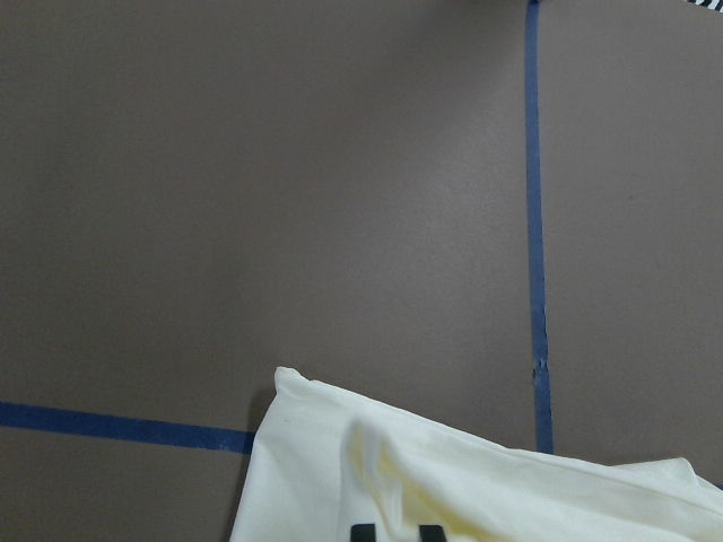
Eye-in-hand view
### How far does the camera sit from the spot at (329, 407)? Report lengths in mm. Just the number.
254

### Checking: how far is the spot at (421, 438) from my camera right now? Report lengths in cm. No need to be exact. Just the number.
26

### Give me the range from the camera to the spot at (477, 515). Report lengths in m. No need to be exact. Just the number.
0.25

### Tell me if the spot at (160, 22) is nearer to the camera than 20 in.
Yes

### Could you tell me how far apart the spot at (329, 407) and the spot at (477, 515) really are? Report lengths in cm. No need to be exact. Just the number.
9

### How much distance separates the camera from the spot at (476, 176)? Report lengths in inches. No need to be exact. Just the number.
13

